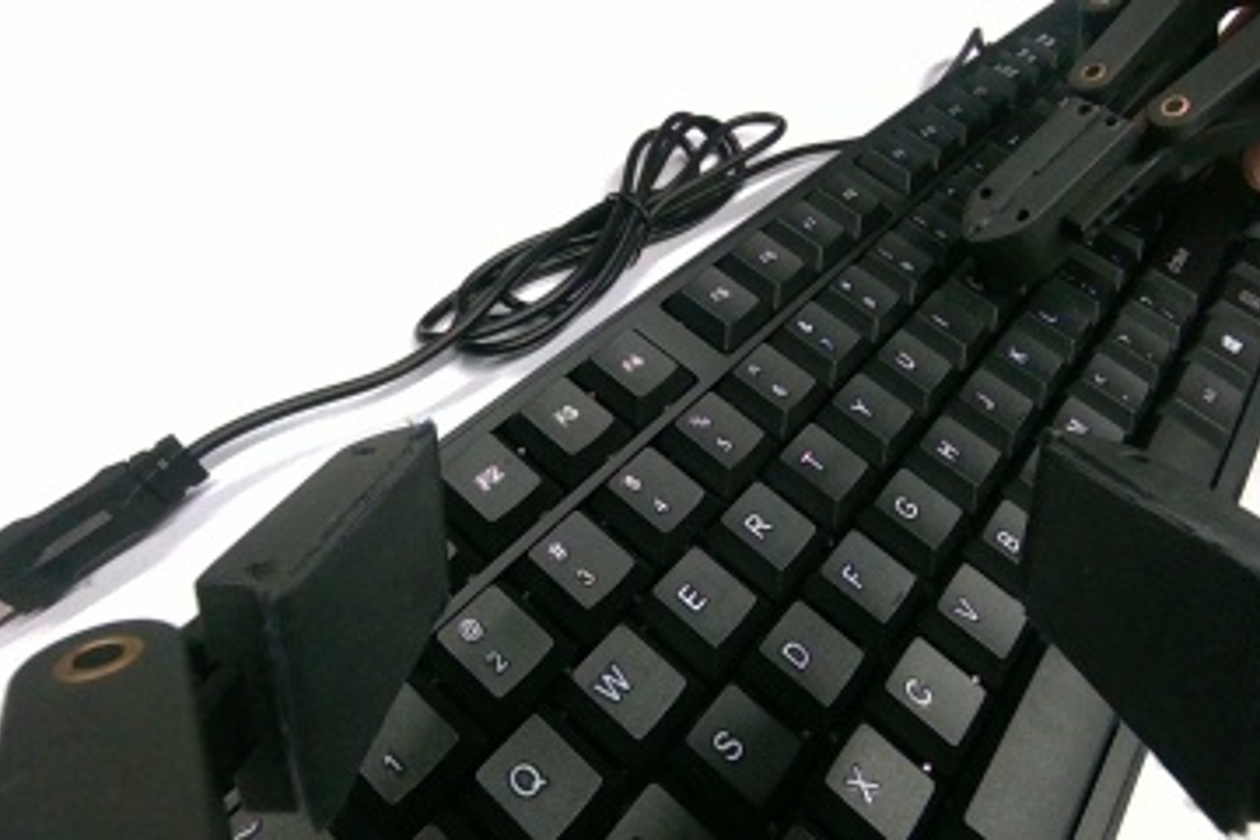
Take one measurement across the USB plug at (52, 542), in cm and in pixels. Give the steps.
Physical span ~ 1.3 cm
Opposite edges: (35, 516), (77, 580)
Apparent span = sqrt((77 - 35)**2 + (580 - 516)**2) = 77 px
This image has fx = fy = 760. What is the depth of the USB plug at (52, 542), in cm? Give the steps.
Distance from the camera = focal length * physical span / apparent span = 760 * 1.3 / 77 = 12.8 cm
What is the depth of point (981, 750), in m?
0.122
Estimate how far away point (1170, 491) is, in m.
0.075
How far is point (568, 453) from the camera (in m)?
0.136
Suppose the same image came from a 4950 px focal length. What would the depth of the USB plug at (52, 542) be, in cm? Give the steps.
Distance from the camera = focal length * physical span / apparent span = 4950 * 1.3 / 77 = 83.6 cm
